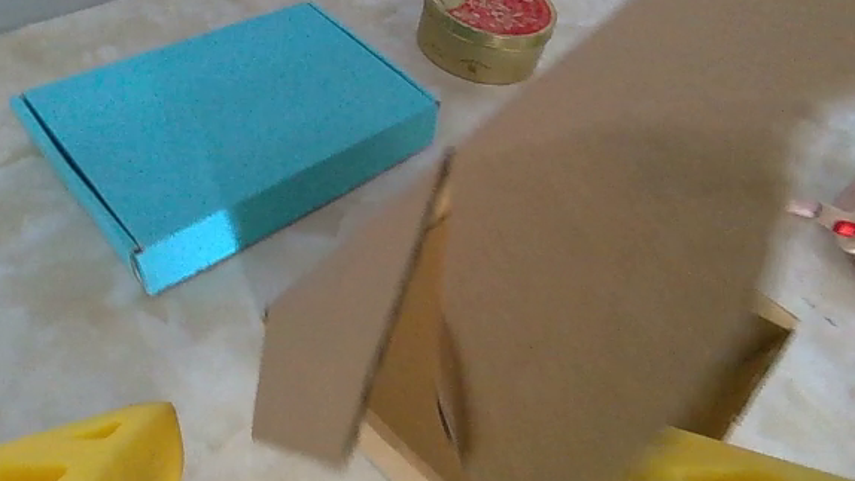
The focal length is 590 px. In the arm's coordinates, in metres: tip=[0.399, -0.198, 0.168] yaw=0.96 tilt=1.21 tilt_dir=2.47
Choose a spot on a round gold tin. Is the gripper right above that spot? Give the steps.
Round gold tin: pixel (487, 21)
Spot straight below the gripper: (373, 436)
Error right in the picture ≈ 0.099 m
Error up in the picture ≈ 0.344 m
Picture right, in the arm's axes = (cos(yaw), sin(yaw)) = (cos(0.96), sin(0.96)) = (0.574, 0.819)
Picture up, in the arm's axes = (-sin(yaw), cos(yaw)) = (-0.819, 0.574)
Move = error right * picture right + error up * picture up = 0.099 * (0.574, 0.819) + 0.344 * (-0.819, 0.574) = (-0.225, 0.279) m
Goal = tip + move = (0.399, -0.198) + (-0.225, 0.279) = (0.174, 0.081) m
Length of the move = sqrt((-0.225)^2 + 0.279^2) = 0.358 m
Lined up (within 0.02 m)? 0.358 >= 0.02, so no
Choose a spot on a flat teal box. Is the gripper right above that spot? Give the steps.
Flat teal box: pixel (222, 134)
Spot straight below the gripper: (373, 436)
Error right in the picture ≈ -0.060 m
Error up in the picture ≈ 0.204 m
Picture right, in the arm's axes = (cos(yaw), sin(yaw)) = (cos(0.96), sin(0.96)) = (0.574, 0.819)
Picture up, in the arm's axes = (-sin(yaw), cos(yaw)) = (-0.819, 0.574)
Move = error right * picture right + error up * picture up = -0.060 * (0.574, 0.819) + 0.204 * (-0.819, 0.574) = (-0.202, 0.068) m
Goal = tip + move = (0.399, -0.198) + (-0.202, 0.068) = (0.197, -0.130) m
Length of the move = sqrt((-0.202)^2 + 0.068^2) = 0.213 m
Lined up (within 0.02 m)? 0.213 >= 0.02, so no
